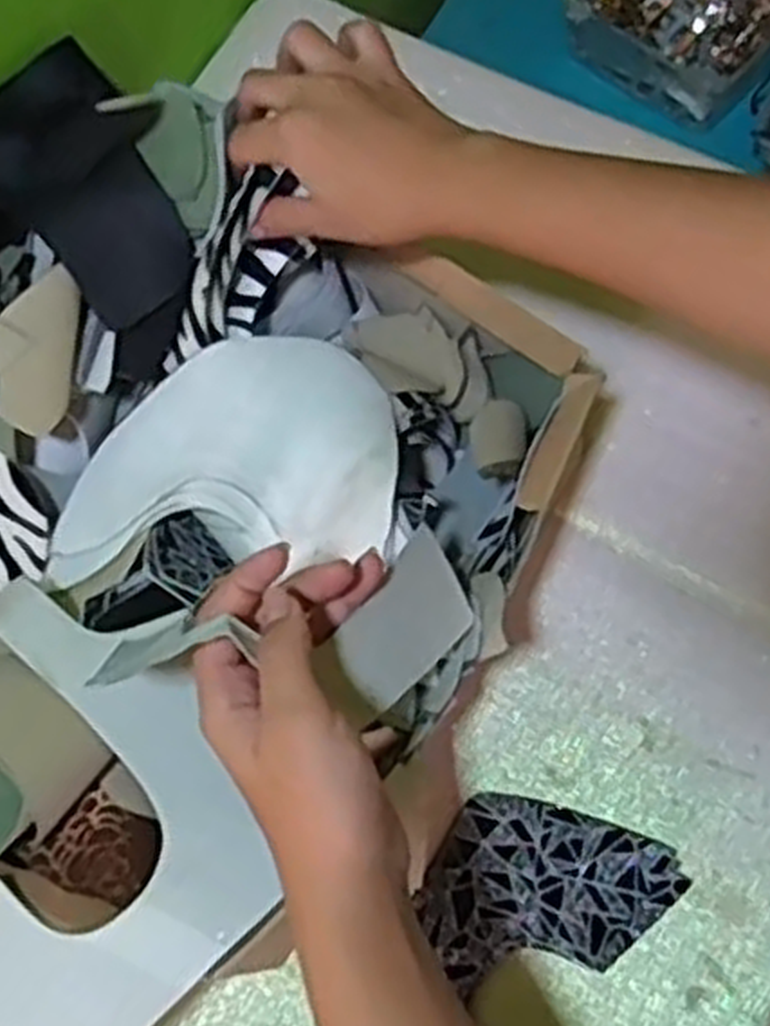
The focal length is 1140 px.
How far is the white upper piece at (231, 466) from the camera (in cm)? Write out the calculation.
Endpoints: (60, 515), (399, 468)
Real size: about 16.2 cm
Size in pixels = sqrt((399 - 60)^2 + (515 - 468)^2) = 342 px
Distance = focal length * real size / size in pixels = 1140 * 16.2 / 342 = 54.0 cm
